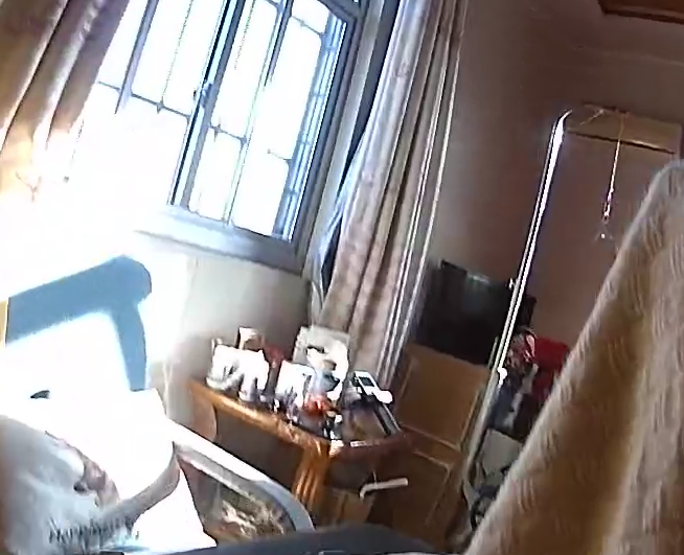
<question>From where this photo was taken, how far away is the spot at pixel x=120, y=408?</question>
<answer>1.24 meters.</answer>
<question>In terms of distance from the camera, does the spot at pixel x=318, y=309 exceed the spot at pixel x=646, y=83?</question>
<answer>No.</answer>
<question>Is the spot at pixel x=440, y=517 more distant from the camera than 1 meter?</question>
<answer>Yes.</answer>
